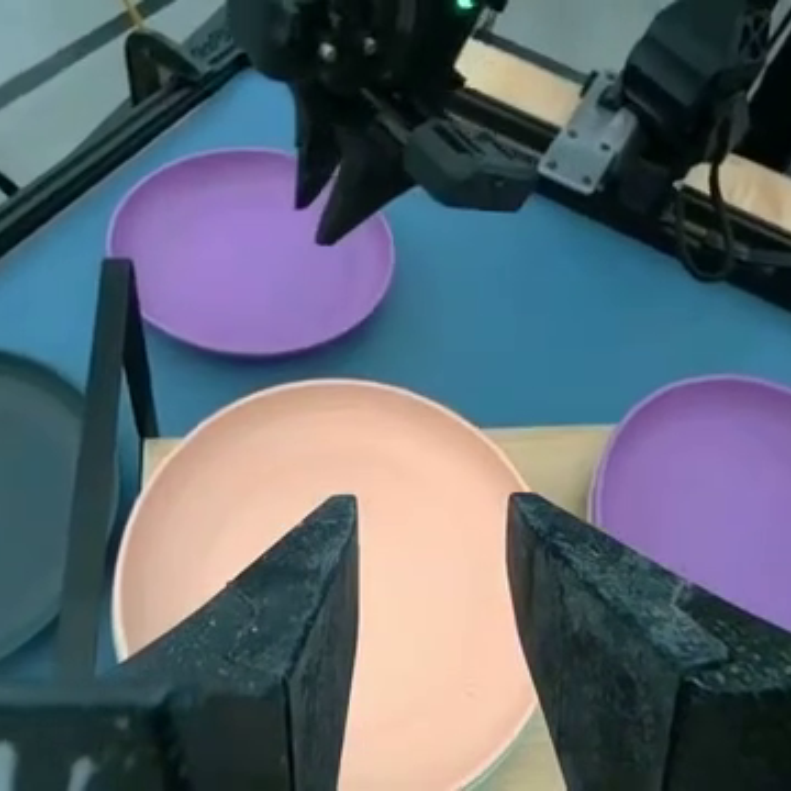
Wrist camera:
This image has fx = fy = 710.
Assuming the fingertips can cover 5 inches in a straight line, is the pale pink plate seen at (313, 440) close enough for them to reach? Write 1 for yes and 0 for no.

0

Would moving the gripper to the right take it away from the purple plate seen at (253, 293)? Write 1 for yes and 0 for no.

1

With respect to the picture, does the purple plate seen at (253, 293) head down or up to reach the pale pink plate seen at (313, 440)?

Down.

